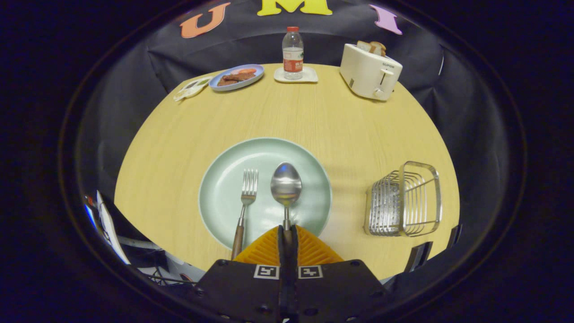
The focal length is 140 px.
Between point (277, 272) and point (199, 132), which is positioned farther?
point (199, 132)

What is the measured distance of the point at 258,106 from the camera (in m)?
0.315

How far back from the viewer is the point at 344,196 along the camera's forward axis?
0.213 m

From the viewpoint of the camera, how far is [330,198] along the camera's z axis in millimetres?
188

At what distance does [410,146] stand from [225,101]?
0.500 metres

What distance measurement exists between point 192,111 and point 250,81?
0.201 metres

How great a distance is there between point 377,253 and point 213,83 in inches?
26.62

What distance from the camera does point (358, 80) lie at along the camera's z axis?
282 mm

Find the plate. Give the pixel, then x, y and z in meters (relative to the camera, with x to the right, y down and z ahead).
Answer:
(215,197), at (-0.122, 0.060, 0.205)

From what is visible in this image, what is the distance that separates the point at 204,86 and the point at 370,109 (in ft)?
1.837

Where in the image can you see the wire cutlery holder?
[406,199]

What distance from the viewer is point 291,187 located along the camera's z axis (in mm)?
186

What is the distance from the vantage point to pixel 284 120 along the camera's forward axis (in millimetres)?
290

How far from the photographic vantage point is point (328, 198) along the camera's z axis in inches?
7.57

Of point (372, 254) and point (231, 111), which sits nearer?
point (372, 254)

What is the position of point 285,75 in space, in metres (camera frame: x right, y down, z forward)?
(-0.016, -0.316, 0.365)

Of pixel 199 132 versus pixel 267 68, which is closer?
pixel 199 132

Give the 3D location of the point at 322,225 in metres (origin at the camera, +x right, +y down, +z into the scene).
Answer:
(0.042, 0.093, 0.173)

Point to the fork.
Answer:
[245, 202]

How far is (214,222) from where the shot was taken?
180 mm
